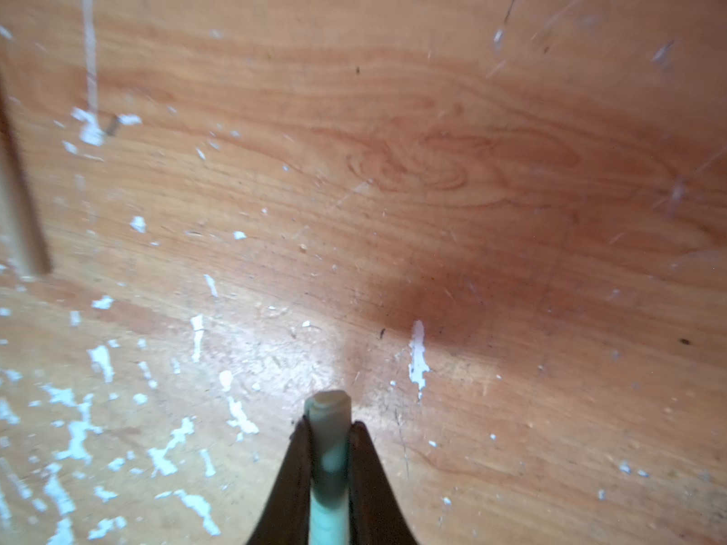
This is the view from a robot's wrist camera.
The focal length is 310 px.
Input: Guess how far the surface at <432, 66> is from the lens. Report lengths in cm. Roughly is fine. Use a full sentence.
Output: The z-distance from the camera to the surface at <432, 66> is 11 cm.
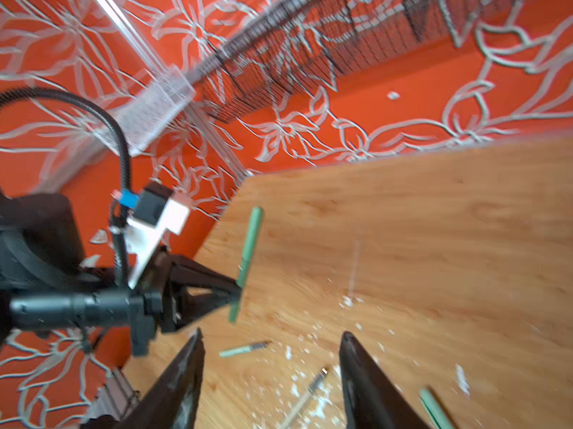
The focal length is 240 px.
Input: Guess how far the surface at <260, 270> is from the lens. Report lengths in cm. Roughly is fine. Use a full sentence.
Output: The z-distance from the camera to the surface at <260, 270> is 61 cm.
